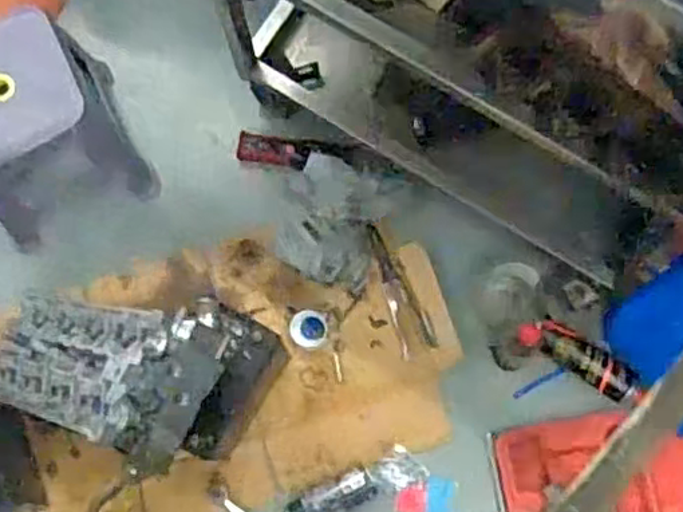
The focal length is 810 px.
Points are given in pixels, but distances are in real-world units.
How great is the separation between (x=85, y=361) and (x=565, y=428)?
32.07 inches

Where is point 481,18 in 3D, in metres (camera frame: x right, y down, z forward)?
(0.191, -0.316, 1.138)

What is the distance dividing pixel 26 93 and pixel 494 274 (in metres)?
0.858

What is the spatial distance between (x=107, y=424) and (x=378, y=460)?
1.647 feet

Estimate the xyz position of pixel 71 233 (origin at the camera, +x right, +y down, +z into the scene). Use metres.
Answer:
(-0.495, -0.034, 1.516)

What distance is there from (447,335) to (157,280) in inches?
21.46

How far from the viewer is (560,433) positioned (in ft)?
4.559

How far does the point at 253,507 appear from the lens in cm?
140.5

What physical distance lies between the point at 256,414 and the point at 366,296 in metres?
0.295

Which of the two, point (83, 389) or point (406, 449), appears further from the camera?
point (406, 449)

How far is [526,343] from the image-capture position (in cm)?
142.4

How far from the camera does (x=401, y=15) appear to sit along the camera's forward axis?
3.864 feet

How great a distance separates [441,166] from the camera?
1461 millimetres

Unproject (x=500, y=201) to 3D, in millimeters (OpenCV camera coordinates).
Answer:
(280, -89, 1432)

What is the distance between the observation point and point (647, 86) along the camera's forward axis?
1046 mm

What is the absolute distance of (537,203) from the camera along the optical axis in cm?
140.3

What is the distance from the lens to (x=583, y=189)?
1362 mm

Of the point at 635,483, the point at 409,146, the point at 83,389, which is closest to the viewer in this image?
the point at 83,389

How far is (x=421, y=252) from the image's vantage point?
1492 millimetres

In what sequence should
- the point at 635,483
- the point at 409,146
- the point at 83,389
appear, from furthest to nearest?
the point at 409,146 > the point at 635,483 > the point at 83,389

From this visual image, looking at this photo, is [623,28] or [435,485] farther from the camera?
[435,485]

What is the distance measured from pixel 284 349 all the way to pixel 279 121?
0.421m

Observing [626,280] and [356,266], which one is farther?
[356,266]
